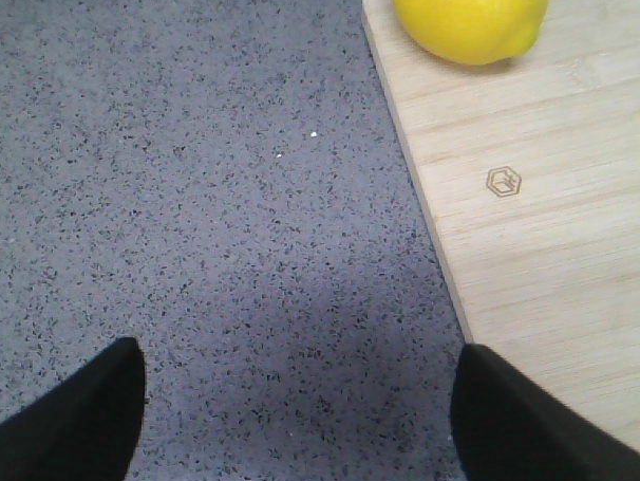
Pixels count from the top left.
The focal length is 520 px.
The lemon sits 20.0 cm from the gripper's fingertips.
